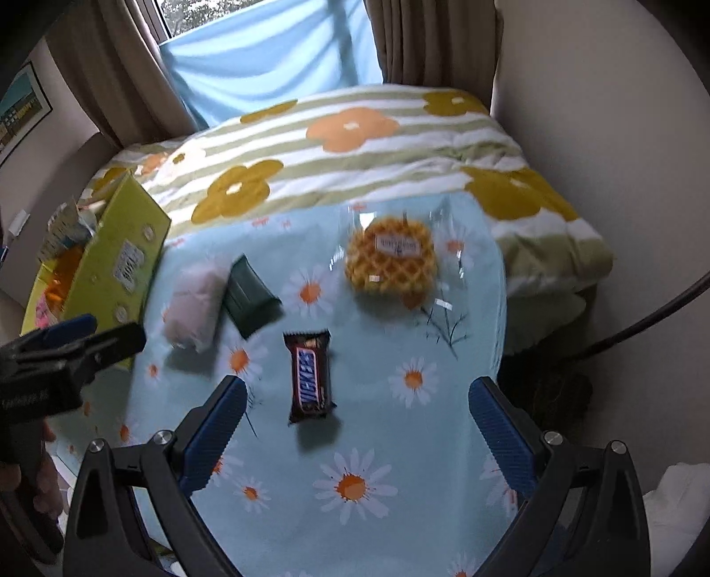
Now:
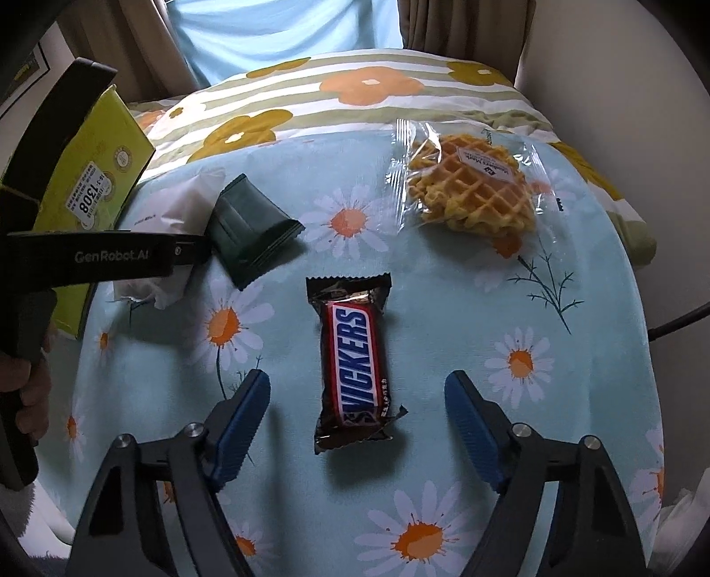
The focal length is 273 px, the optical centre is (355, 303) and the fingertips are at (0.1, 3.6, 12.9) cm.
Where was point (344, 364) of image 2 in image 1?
[302, 380]
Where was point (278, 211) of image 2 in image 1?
[265, 289]
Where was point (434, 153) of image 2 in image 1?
[360, 241]
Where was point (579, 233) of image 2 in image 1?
[478, 282]
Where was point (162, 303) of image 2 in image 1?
[200, 349]
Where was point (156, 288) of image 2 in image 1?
[195, 339]
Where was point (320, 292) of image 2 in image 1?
[291, 340]
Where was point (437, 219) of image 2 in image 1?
[361, 290]
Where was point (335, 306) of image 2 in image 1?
[298, 349]
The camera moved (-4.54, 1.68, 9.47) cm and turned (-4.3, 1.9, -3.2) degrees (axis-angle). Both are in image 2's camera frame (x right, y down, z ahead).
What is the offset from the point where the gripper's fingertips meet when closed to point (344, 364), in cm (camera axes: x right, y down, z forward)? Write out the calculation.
In image 1: (302, 380)
Lens distortion: too large to triangulate
Estimated depth ≈ 10.6 cm
Right of the camera = (x - centre x) · depth / focal length = (344 - 355) · 10.6 / 273 = -0.4 cm
Down from the camera = (y - centre y) · depth / focal length = (364 - 303) · 10.6 / 273 = 2.4 cm
From the fingertips = (right, down, depth) - fingertips = (-0.4, 2.4, 10.6) - (0.1, 3.6, 12.9) = (-0.5, -1.2, -2.3) cm
Would the fingertips close on that exact spot? maybe
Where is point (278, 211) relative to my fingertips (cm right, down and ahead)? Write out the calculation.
In image 1: (265, 289)
Lens distortion: too large to triangulate
Estimated depth ≈ 15.4 cm
Right of the camera ≈ -4.6 cm
Down from the camera ≈ -5.6 cm
From the fingertips = (right, down, depth) - fingertips = (-4.6, -5.6, 15.4) - (0.1, 3.6, 12.9) = (-4.7, -9.2, 2.5) cm
Would the fingertips close on that exact spot? no
